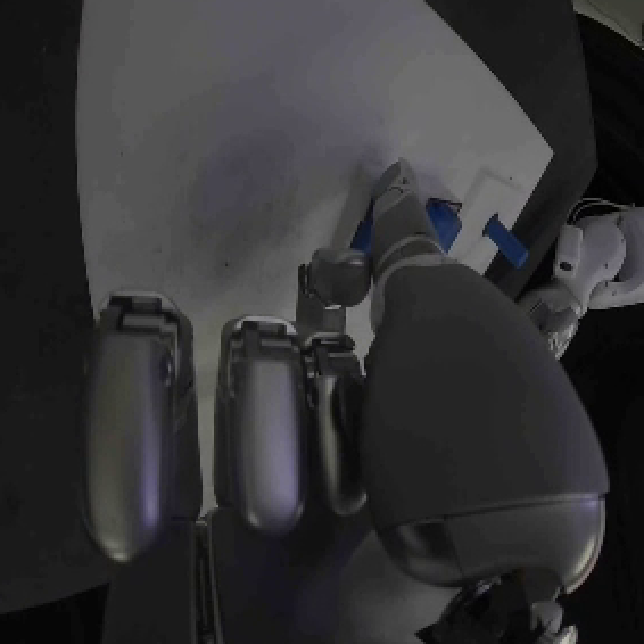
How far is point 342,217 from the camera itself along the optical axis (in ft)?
0.539

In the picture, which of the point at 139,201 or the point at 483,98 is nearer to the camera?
the point at 139,201

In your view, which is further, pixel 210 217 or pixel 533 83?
pixel 533 83

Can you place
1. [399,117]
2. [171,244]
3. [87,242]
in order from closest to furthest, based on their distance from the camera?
[87,242]
[171,244]
[399,117]

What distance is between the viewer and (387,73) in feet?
0.395

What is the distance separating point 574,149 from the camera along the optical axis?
0.325m

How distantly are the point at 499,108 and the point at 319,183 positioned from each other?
0.150m

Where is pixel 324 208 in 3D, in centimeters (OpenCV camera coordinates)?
(0.1, -4.7, 15.4)

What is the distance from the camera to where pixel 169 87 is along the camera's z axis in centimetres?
8.2

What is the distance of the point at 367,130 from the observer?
13.6 centimetres

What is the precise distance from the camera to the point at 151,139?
0.089 metres

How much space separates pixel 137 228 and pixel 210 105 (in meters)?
0.046

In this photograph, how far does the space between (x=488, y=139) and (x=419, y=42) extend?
0.107m

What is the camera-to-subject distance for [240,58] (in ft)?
0.289

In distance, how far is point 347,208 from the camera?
163mm

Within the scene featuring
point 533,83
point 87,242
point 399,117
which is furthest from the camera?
point 533,83

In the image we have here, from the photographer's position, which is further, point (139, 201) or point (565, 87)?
point (565, 87)

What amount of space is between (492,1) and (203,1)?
15.5 cm

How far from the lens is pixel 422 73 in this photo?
12.8 cm

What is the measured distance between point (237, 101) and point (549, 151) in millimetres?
354

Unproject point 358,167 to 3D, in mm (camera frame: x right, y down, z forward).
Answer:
(18, -63, 148)

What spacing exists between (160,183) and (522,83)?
0.811 feet

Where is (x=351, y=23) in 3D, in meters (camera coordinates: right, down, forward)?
(0.009, -0.094, 0.098)
